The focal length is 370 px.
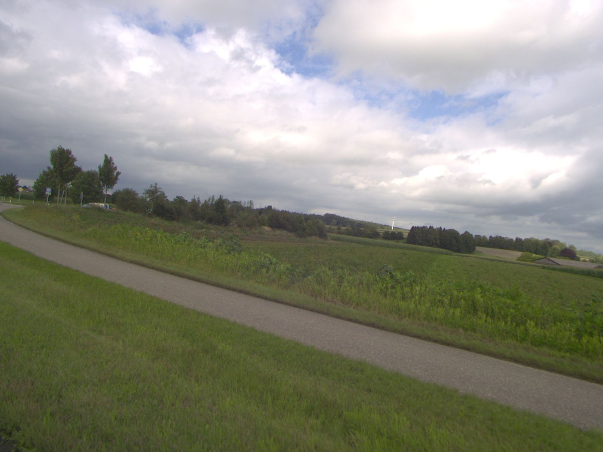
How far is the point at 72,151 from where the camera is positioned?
4487 centimetres

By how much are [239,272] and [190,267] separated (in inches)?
69.2

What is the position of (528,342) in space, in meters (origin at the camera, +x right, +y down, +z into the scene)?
(4.42, 2.19, 7.10)

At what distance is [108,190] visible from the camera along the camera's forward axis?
51.7 metres

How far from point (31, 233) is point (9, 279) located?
13207 millimetres

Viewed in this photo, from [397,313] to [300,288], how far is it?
2.69 m

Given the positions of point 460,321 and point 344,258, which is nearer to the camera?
point 460,321

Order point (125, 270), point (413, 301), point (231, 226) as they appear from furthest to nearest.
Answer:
1. point (231, 226)
2. point (125, 270)
3. point (413, 301)

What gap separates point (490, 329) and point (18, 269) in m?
10.1

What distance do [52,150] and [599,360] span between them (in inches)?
2036

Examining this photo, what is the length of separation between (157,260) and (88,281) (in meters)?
5.07

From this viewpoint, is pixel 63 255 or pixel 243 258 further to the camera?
pixel 243 258

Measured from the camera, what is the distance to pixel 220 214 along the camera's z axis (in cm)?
7345

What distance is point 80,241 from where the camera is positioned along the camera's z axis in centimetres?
1622

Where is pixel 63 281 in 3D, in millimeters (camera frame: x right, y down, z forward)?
(-4784, 1070, 7524)

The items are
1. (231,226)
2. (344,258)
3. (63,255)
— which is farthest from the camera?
(231,226)

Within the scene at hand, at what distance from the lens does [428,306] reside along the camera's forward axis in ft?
26.7

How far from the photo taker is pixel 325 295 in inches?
382

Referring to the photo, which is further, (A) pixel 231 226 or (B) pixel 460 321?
(A) pixel 231 226

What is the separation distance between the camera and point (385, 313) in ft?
27.8

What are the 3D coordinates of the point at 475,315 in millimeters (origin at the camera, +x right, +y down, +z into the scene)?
(4200, 2086, 8879)

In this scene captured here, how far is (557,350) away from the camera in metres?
6.84

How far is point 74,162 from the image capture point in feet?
148
